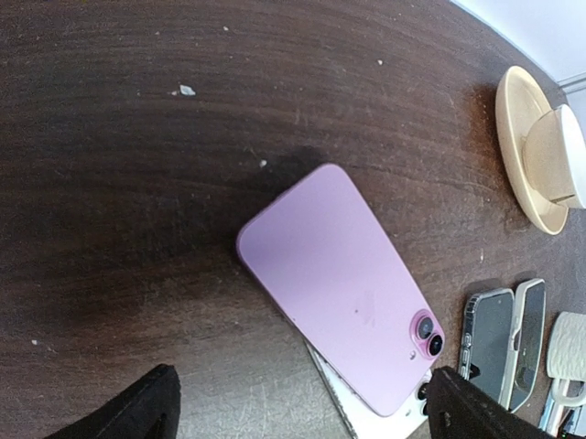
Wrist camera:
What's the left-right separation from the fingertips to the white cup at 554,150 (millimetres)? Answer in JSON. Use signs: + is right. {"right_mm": 242}
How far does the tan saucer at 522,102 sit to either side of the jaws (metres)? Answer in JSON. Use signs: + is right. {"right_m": 0.266}
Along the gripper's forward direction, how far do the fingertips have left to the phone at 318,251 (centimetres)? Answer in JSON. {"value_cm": 6.6}
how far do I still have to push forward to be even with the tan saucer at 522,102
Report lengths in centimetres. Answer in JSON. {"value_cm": 26.7}
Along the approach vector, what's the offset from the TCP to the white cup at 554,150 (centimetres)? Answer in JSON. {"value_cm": 17.4}
